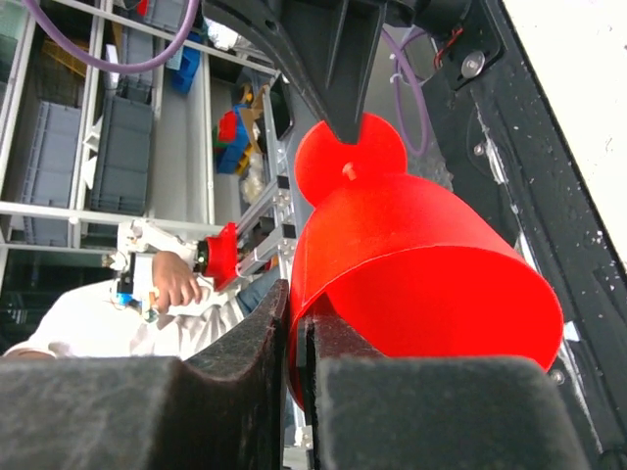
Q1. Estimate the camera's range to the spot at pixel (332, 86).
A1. Roughly 224 millimetres.

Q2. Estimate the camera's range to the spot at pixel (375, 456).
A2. Roughly 29 millimetres.

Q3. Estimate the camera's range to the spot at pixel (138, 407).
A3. Roughly 31 millimetres.

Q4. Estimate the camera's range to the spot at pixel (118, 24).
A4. Roughly 2093 millimetres.

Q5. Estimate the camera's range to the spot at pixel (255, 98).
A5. Roughly 2407 millimetres.

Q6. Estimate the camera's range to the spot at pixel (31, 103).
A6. Roughly 1804 millimetres.

